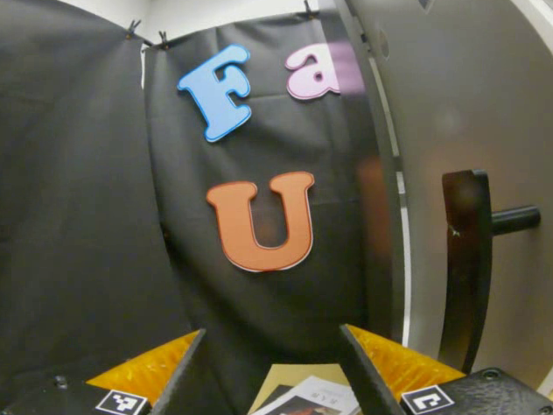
Question: Distance of the point at (142, 180) from the lens? Measure in cm.
Answer: 76

Question: distance from camera to the point at (192, 17)? Measure in cm.
Answer: 82

Question: Quick one: depth of the point at (194, 97)? Measure in cm.
Answer: 82

Question: camera to the point at (137, 175) distance pls
Measure in cm.
Answer: 75

Question: Give me the range from the camera to the point at (358, 75). Measure in cm.
Answer: 30

Question: Quick one: depth of the point at (101, 280)? Measure in cm.
Answer: 59

Question: At what distance from the camera does the point at (71, 272) appear? Measure in cm.
Answer: 51

Question: need distance the point at (101, 280) to the point at (358, 75)
Measure in cm.
Answer: 73

